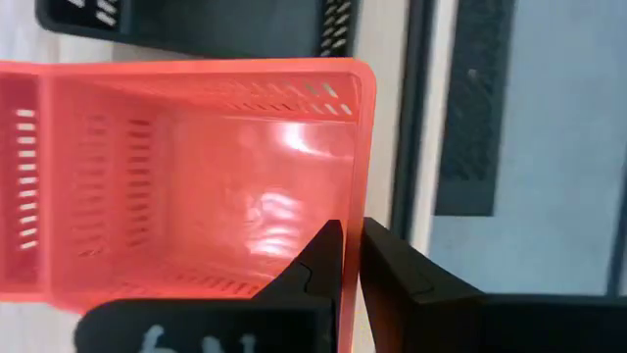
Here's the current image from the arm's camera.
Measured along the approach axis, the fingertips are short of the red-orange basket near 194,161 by 8.9 cm.
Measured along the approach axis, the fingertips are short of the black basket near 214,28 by 15.2 cm.
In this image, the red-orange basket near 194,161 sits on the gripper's left.
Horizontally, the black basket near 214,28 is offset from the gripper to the left.
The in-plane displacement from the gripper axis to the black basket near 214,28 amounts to 8.6 cm to the left and 7.6 cm up.
